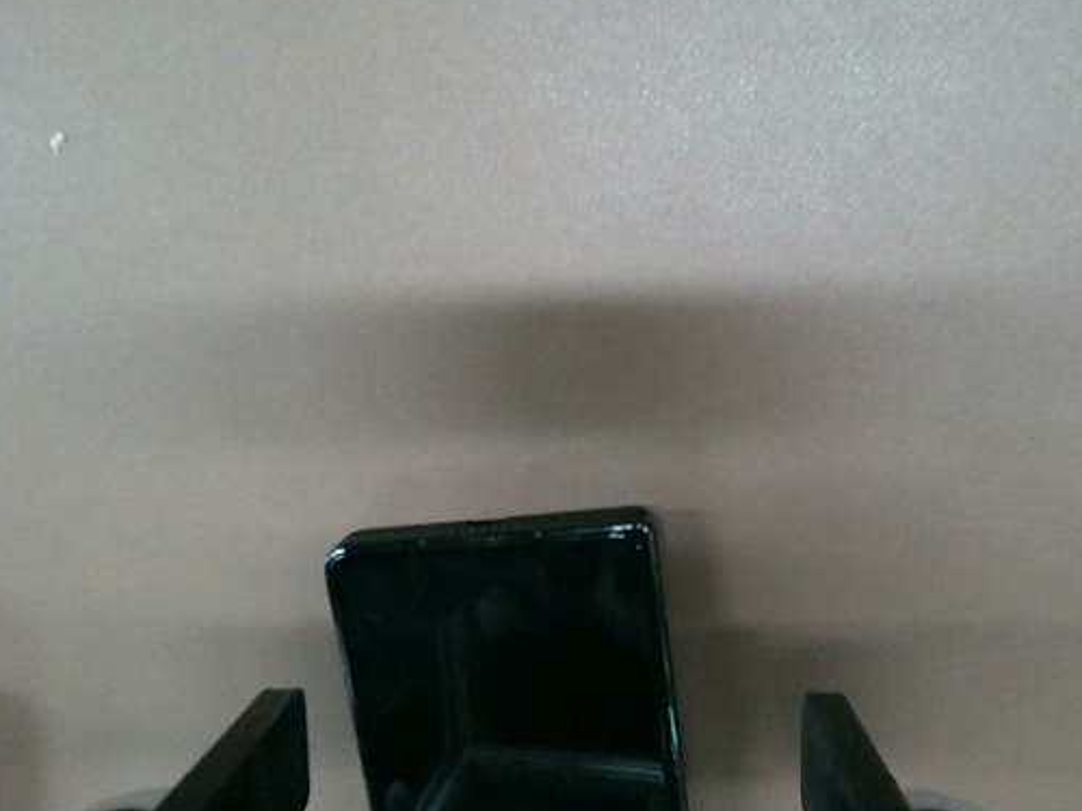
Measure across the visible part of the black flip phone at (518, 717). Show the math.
True size ≈ 6.9 cm
Edge pixels: (357, 735), (673, 701)
Size in pixels = sqrt((673 - 357)^2 + (735 - 701)^2) = 318 px
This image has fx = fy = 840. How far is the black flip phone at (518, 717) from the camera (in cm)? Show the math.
Distance = focal length * true size / size in pixels = 840 * 6.9 / 318 = 18.2 cm
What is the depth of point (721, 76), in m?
0.156
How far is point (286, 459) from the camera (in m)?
0.180
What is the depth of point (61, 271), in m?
0.177
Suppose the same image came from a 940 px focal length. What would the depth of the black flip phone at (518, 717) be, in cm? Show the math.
Distance = focal length * true size / size in pixels = 940 * 6.9 / 318 = 20.4 cm
